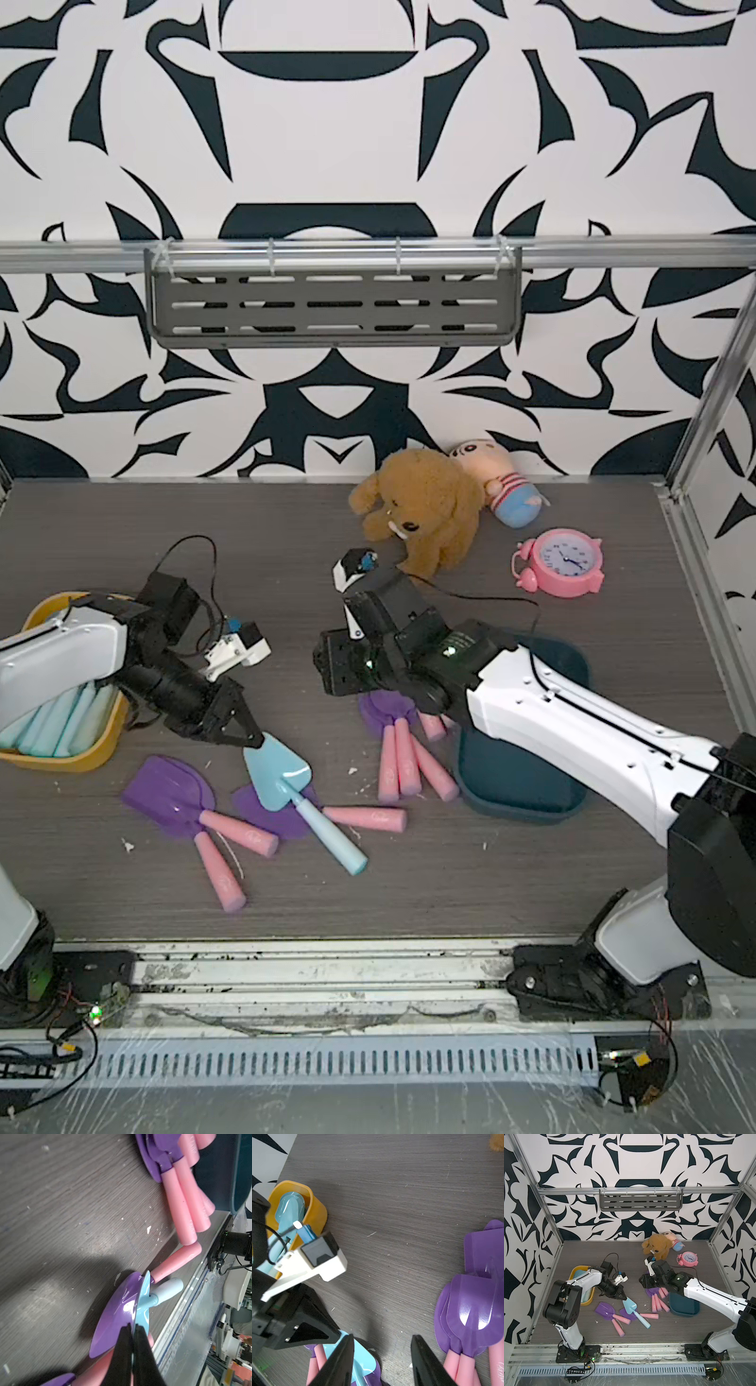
- What lateral offset do the fingertips have to make up to be aligned with the blue shovel at <363, 1356>? Use centimetres. Use a full sentence.
- The left-right offset of the blue shovel at <363, 1356> with respect to the end effector is 3.9 centimeters left.
- Relative to the TCP, is the yellow storage box at <317, 1210> off to the right?
- No
- To aim the TCP right at the yellow storage box at <317, 1210>, is that up or down in the image? Use a full sentence.
- Pointing the TCP at the yellow storage box at <317, 1210> means moving it in the image up.
- tell me up or down in the wrist image to point at the blue shovel at <363, 1356>
Use a full sentence.
- To point straight at the blue shovel at <363, 1356>, the robot's hand shifts in its camera picture down.
